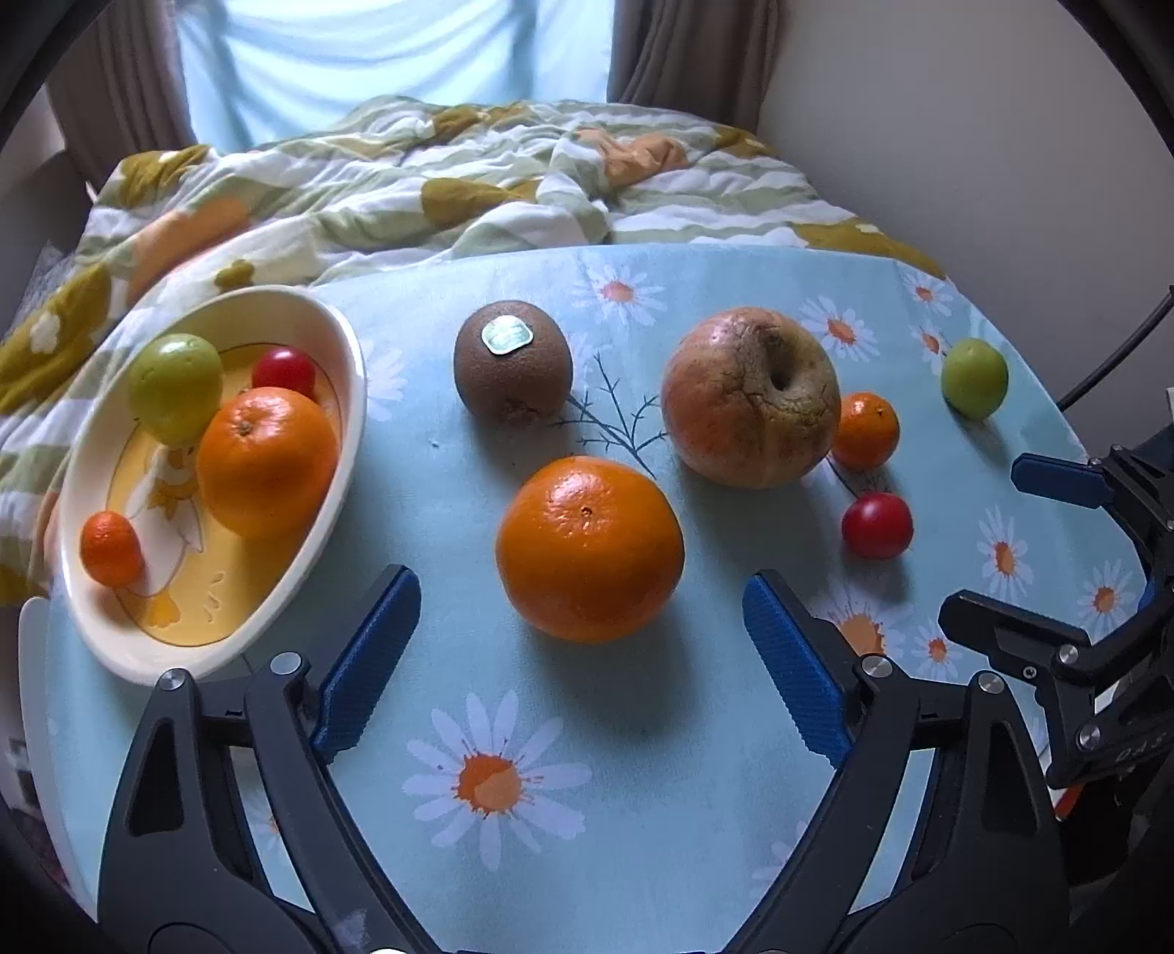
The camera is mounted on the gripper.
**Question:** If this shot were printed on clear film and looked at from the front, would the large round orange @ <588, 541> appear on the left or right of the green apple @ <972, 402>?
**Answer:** left

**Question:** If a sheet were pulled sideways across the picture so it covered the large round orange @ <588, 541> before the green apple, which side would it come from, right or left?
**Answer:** left

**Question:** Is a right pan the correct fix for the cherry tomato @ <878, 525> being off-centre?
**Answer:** yes

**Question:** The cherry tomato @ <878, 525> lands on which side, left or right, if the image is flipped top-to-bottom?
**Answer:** right

